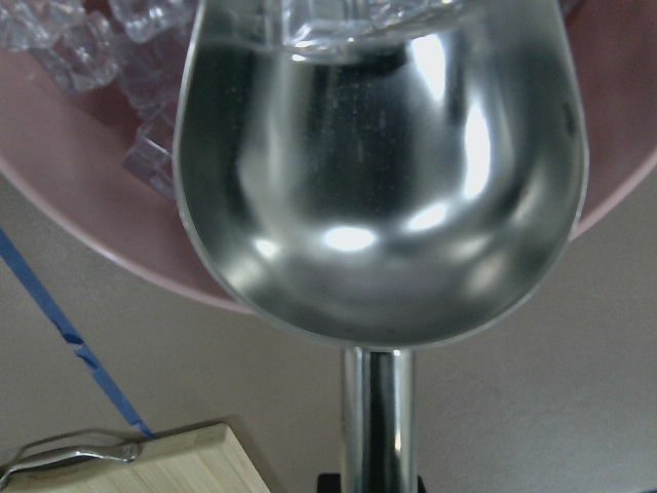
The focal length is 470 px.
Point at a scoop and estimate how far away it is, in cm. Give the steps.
Location: (380, 185)
Endpoints: (195, 246), (564, 246)
Size in the image = 564 - 195 = 369 px
Physical size ≈ 8.6 cm
Distance = focal length × physical size / size in the image = 470 × 8.6 / 369 = 11.0 cm
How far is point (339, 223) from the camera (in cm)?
11.7
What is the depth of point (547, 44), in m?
0.12
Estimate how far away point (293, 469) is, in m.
0.34
